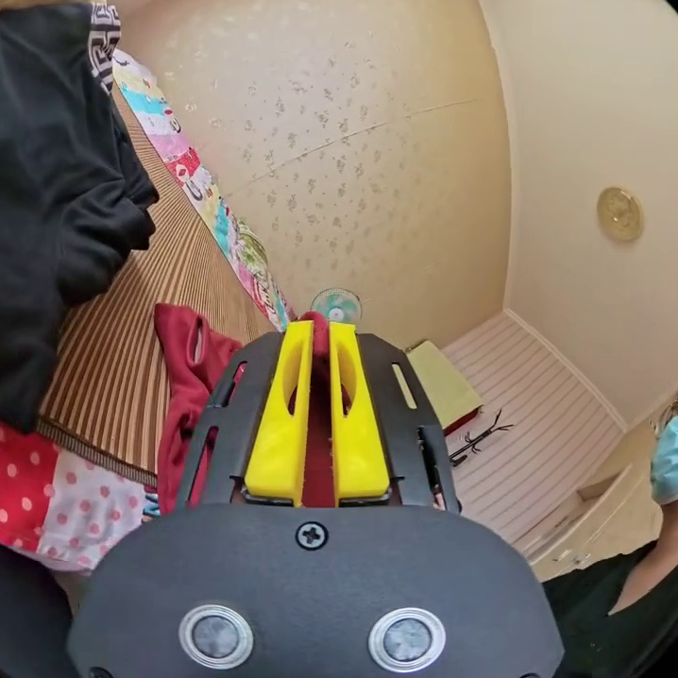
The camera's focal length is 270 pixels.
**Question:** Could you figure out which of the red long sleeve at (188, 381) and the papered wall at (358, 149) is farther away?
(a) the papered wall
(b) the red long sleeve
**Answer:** a

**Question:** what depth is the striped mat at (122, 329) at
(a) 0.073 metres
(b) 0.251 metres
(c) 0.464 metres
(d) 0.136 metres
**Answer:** b

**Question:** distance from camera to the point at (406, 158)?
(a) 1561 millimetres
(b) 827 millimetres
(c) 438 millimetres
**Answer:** a

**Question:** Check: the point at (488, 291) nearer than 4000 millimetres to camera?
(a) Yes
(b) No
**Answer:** a

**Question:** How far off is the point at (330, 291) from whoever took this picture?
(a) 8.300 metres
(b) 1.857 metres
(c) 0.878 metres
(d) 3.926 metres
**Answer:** b

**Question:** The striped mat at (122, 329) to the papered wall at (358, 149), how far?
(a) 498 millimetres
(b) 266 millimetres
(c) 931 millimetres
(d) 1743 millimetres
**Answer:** d

